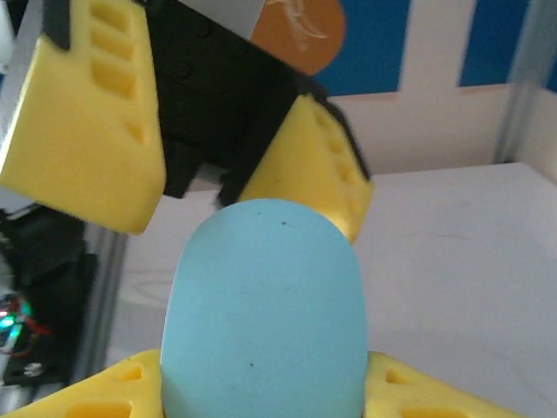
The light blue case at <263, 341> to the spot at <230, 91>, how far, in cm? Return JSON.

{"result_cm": 11.1}

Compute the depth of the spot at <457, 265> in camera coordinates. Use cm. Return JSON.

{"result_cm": 57.5}

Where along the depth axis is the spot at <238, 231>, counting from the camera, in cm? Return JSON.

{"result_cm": 9.4}

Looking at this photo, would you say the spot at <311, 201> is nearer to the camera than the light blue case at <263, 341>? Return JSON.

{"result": false}

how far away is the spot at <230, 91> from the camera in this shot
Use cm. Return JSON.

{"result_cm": 16.6}

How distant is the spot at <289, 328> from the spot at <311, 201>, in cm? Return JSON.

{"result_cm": 6.4}

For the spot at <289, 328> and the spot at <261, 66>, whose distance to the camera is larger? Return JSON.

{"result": "spot at <261, 66>"}

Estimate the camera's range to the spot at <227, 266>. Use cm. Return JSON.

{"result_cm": 8.9}

